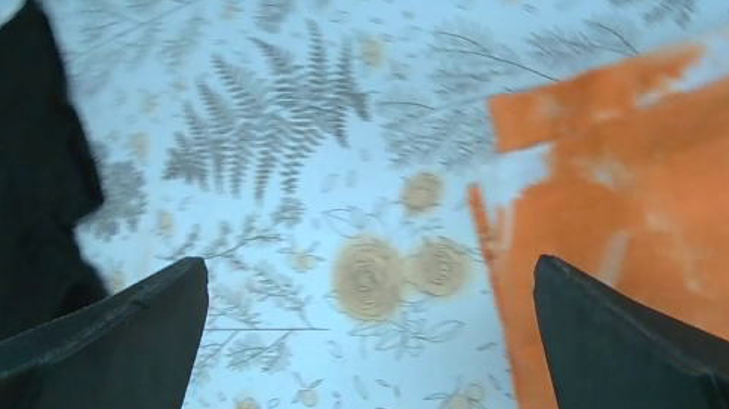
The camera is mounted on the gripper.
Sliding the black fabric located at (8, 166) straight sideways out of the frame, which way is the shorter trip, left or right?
left

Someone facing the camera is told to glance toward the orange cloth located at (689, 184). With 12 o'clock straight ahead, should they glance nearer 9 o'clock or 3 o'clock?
9 o'clock

